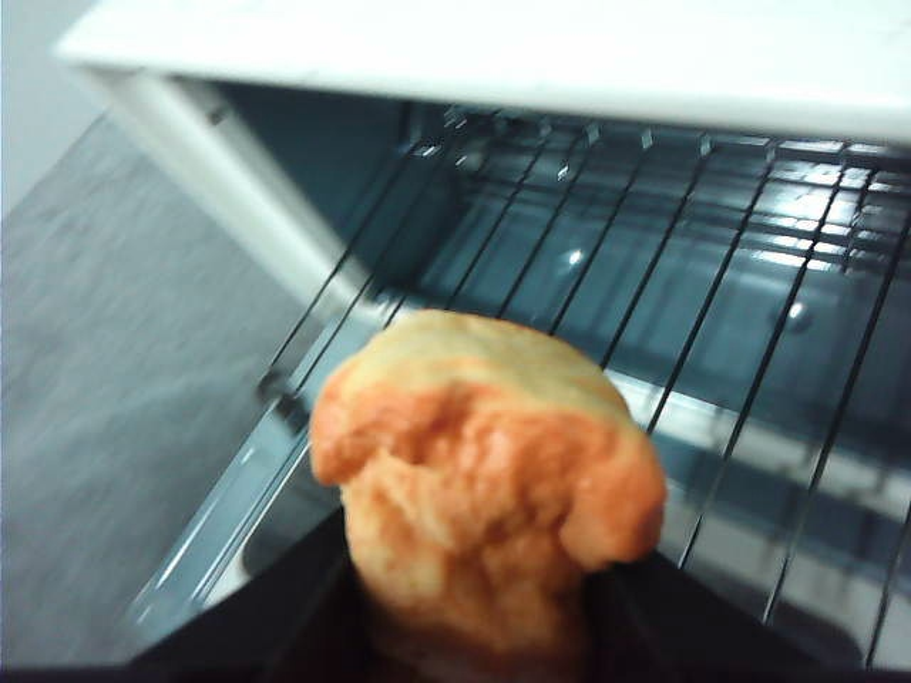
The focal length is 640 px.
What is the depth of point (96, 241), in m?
0.533
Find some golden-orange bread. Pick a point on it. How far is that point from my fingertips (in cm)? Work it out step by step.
Where the fingertips would meet: pixel (472, 493), depth ≈ 12.3 cm
Golden-orange bread: pixel (494, 468), depth ≈ 7.8 cm
Ahead = object depth − fingertip depth = 7.8 − 12.3 = -4.5 cm
Right of the fingertips ≈ 0.2 cm
Down from the fingertips ≈ -1.4 cm
Straight-line distance = √(ahead² + right² + down²) = √((-4.5)² + 0.2² + (-1.4)²) = 4.7 cm
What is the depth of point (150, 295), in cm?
46.4
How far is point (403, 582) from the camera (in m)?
0.079
